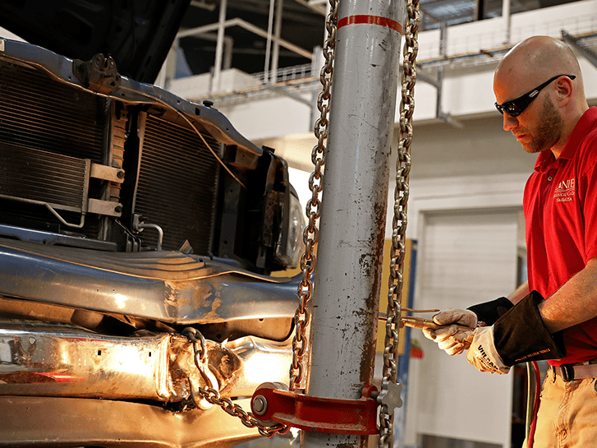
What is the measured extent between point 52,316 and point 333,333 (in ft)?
3.21

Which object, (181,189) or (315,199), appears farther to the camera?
(181,189)

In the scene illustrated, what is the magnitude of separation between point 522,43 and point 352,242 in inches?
31.5

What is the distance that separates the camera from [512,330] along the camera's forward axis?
5.66ft

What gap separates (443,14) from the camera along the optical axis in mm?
9617

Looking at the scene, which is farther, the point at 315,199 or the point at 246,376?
the point at 246,376

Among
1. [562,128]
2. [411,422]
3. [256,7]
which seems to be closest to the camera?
[562,128]

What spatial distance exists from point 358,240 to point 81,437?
3.51 feet

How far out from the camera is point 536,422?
77.2 inches

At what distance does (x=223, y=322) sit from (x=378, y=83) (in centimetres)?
114

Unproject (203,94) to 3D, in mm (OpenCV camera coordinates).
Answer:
(-1178, -1603, 8778)

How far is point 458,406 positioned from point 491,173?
2.21 m

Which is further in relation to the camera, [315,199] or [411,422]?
[411,422]

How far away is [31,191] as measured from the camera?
236cm

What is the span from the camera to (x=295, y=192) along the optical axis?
298 cm

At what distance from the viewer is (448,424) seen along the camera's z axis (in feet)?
21.5

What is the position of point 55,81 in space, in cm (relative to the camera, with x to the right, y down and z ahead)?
(-83, -49, 243)

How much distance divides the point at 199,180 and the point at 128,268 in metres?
0.82

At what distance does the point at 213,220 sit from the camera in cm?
295

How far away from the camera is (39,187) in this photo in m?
2.38

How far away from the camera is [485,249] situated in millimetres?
6666

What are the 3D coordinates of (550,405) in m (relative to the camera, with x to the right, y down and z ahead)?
(0.68, 0.49, 1.88)

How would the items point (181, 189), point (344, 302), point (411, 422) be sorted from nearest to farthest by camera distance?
1. point (344, 302)
2. point (181, 189)
3. point (411, 422)
